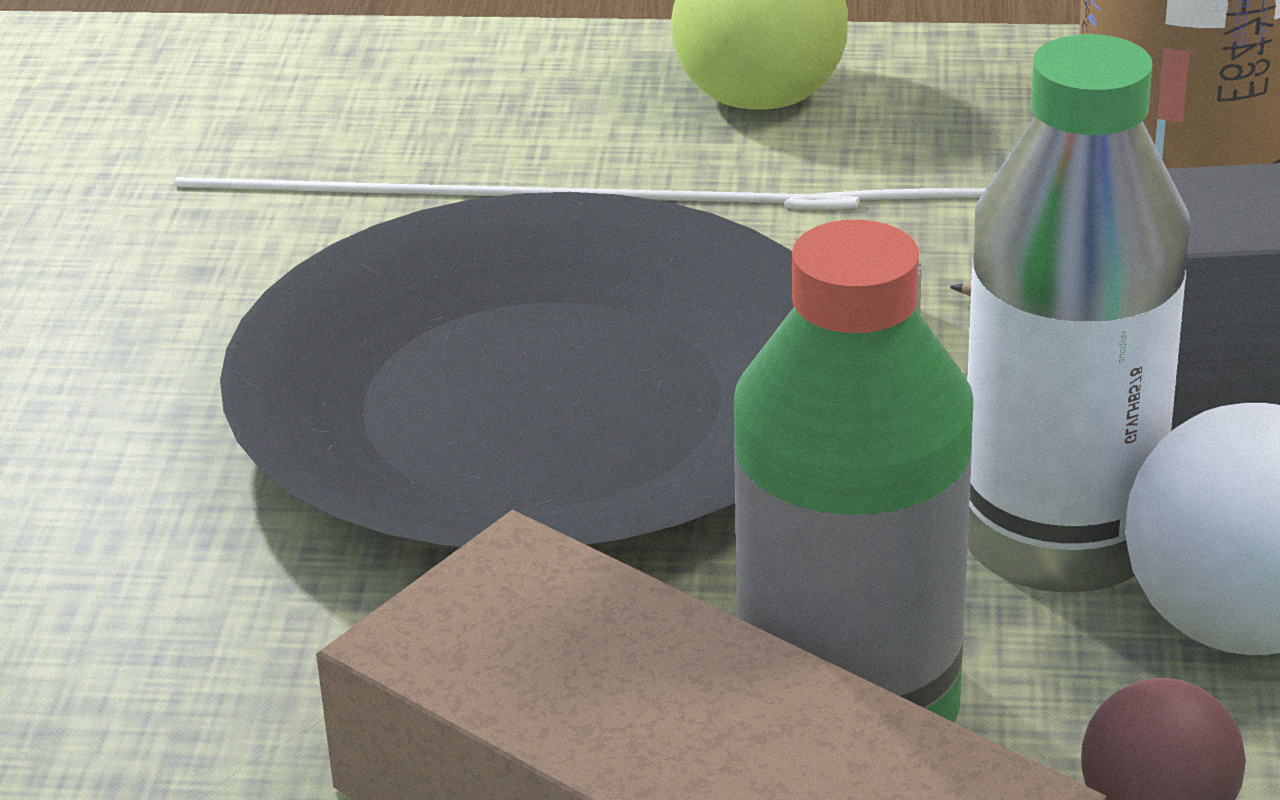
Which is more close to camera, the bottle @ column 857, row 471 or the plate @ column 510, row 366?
the bottle
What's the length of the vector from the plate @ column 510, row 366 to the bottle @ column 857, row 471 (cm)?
about 22.6cm
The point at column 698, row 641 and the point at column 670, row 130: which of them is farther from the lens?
the point at column 670, row 130
